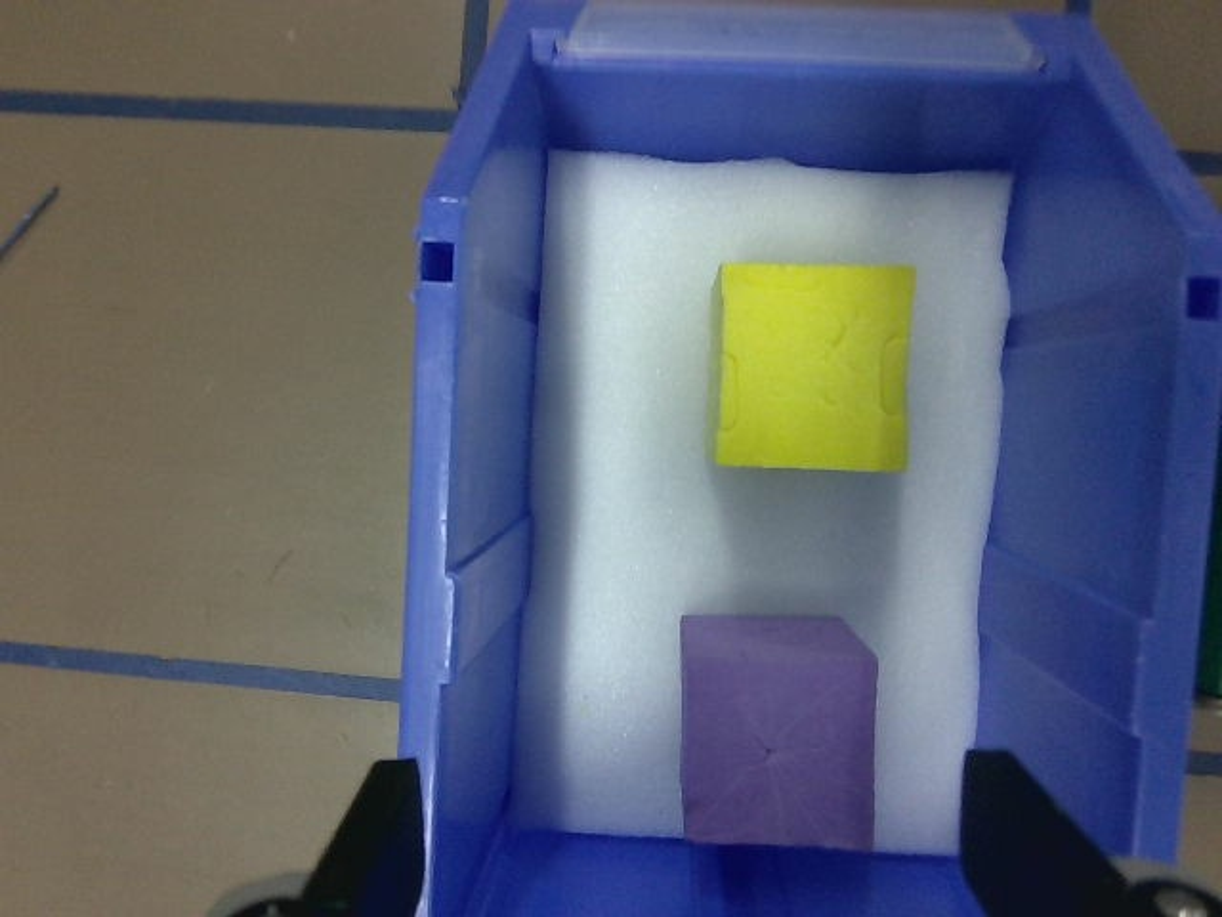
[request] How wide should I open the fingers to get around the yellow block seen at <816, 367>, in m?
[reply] Approximately 0.058 meters.
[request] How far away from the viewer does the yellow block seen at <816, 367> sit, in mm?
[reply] Looks like 269 millimeters.
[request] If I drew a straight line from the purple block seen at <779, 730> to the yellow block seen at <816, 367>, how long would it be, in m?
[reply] About 0.112 meters, straight-line.
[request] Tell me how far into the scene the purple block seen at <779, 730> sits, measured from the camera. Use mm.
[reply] Around 272 millimeters.
